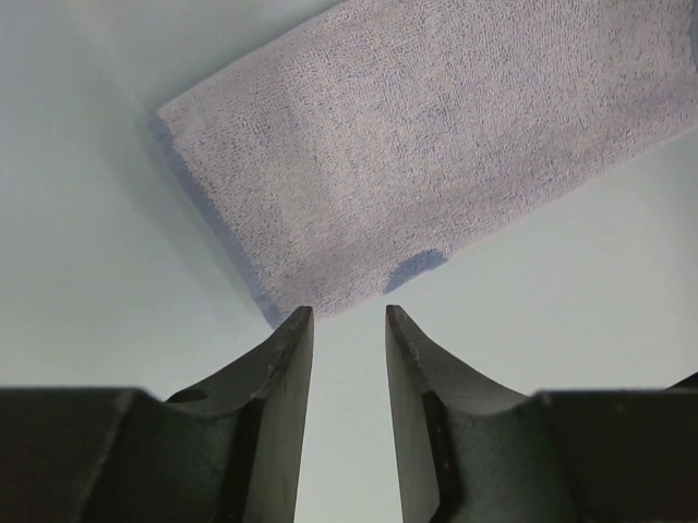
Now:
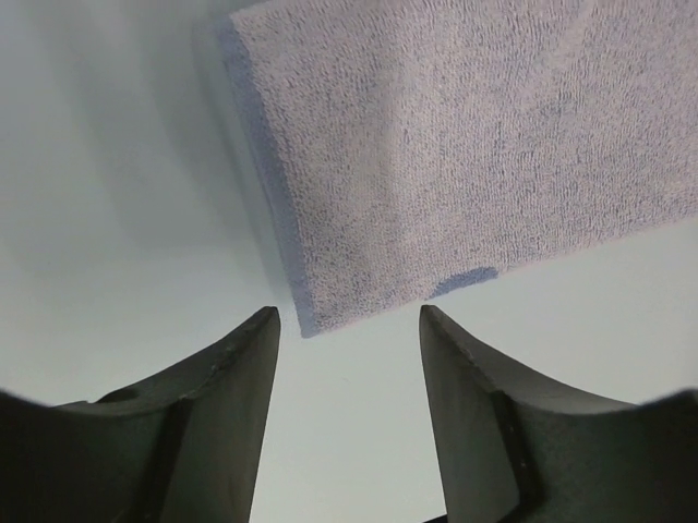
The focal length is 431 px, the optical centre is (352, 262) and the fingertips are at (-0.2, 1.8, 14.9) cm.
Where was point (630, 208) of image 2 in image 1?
[544, 169]
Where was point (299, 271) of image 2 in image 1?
[258, 287]
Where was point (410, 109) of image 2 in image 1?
[311, 139]
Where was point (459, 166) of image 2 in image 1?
[372, 173]
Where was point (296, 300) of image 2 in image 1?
[264, 314]
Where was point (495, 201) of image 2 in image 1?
[412, 193]
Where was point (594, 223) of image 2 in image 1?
[515, 190]
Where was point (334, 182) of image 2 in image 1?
[263, 208]
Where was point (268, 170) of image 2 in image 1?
[202, 209]
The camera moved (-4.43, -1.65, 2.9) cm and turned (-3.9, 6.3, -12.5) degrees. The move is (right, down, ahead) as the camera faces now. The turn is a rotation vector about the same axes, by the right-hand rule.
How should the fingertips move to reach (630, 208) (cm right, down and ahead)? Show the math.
Same point in image 1: (544, 169)
Lens distortion: small
Corrected for the turn = (544, 169) rotated by (3.9, -6.3, 12.5) degrees = (510, 181)
Shift in x = 510 − 630 = -120 px
Pixels from centre = 510 − 352 = 158 px
Depth = (focal length × move right − pixels from centre × move ahead) ÷ shift = (431 × (-4.43) − 158 × 2.9) ÷ (-120) = (-1909.33 − 458.2) ÷ (-120) = -2367.53 ÷ (-120) = 19.7 cm
Right of the camera ≈ 12.9 cm
Down from the camera ≈ -2.5 cm
From the fingertips = (right, down, depth) − fingertips = (12.9, -2.5, 19.7) − (-0.2, 1.8, 14.9) = (13.1, -4.3, 4.8) cm
Would the fingertips close on that exact spot? no
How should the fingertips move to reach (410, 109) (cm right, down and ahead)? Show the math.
Same point in image 1: (311, 139)
Lens distortion: small
Corrected for the turn = (311, 139) rotated by (3.9, -6.3, 12.5) degrees = (293, 93)
Shift in x = 293 − 410 = -117 px
Pixels from centre = 293 − 352 = -59 px
Depth = (focal length × move right − pixels from centre × move ahead) ÷ shift = (431 × (-4.43) − (-59) × 2.9) ÷ (-117) = (-1909.33 − (-171.1)) ÷ (-117) = -1738.23 ÷ (-117) = 14.9 cm
Right of the camera = (x − centre x) × depth ÷ focal length = (410 − 352) × 14.9 ÷ 431 = 2.0 cm
Down from the camera = (y − centre y) × depth ÷ focal length = (109 − 262) × 14.9 ÷ 431 = -5.3 cm
From the fingertips = (right, down, depth) − fingertips = (2.0, -5.3, 14.9) − (-0.2, 1.8, 14.9) = (2.2, -7.1, 0.0) cm
Would the fingertips close on that exact spot? no
